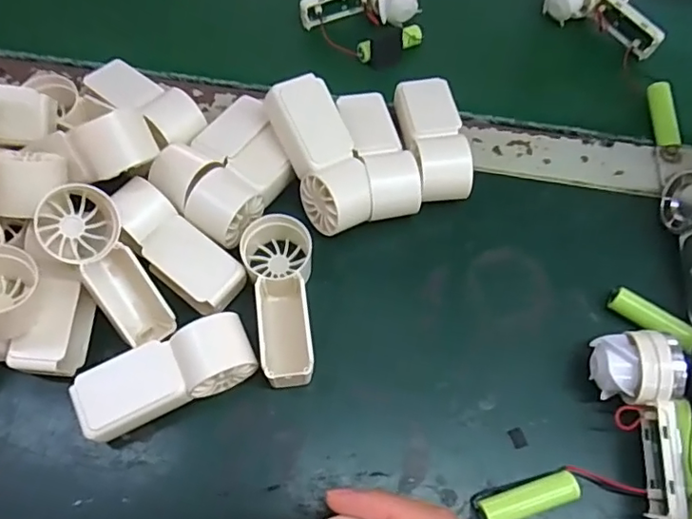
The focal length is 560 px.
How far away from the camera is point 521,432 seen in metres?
0.309

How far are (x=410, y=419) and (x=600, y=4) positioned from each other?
359mm

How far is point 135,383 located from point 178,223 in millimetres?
97

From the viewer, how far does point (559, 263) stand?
0.351 meters

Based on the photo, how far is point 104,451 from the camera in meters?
0.294

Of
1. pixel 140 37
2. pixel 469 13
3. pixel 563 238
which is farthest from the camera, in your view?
pixel 140 37

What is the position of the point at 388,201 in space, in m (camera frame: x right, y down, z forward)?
(0.025, -0.034, 0.335)

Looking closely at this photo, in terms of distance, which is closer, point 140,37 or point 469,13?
point 469,13

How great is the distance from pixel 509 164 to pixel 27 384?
0.328 metres

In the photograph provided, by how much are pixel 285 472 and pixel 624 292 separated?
21.7 cm

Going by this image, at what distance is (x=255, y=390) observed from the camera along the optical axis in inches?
12.22

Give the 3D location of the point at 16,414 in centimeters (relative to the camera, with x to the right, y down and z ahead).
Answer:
(-18.1, 8.5, 29.9)

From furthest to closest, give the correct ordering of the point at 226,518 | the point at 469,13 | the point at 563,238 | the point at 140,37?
1. the point at 140,37
2. the point at 469,13
3. the point at 563,238
4. the point at 226,518

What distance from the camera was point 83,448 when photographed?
0.958 ft

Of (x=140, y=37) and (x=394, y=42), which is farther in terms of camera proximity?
(x=140, y=37)

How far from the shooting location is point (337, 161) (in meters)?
0.334

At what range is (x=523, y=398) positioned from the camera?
0.317 metres

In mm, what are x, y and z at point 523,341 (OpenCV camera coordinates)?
(102, 48, 331)

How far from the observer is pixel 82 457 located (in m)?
0.291

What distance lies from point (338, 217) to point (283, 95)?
7.9cm

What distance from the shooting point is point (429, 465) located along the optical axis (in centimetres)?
30.0

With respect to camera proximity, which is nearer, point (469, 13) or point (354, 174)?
point (354, 174)

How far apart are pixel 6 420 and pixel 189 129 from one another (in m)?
0.197
